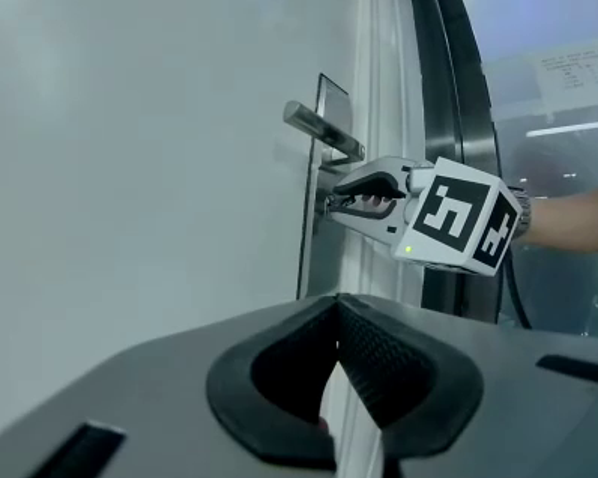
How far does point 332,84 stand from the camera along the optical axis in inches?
11.75

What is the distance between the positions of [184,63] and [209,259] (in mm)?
191

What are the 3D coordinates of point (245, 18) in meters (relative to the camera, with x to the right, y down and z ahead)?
(-0.077, -0.259, 0.194)

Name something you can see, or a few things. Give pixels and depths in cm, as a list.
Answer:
- handle [316,124]: 20.3 cm

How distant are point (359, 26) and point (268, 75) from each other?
30.7 cm

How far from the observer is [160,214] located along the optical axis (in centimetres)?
18.5

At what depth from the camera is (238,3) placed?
7.20 inches

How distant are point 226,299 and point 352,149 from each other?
217mm

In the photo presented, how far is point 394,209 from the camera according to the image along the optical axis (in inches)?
8.64

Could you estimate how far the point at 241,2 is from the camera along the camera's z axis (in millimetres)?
184

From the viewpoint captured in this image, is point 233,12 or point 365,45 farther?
point 365,45

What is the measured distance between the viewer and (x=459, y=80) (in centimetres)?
50.9

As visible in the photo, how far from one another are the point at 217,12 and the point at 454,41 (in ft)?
2.793

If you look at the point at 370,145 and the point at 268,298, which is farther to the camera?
the point at 370,145

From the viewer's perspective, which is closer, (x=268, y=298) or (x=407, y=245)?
(x=407, y=245)

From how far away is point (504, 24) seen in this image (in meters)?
0.359

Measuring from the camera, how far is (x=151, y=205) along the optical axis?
0.586 feet

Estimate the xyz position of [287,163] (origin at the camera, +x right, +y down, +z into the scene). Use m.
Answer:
(-0.015, -0.092, 0.266)
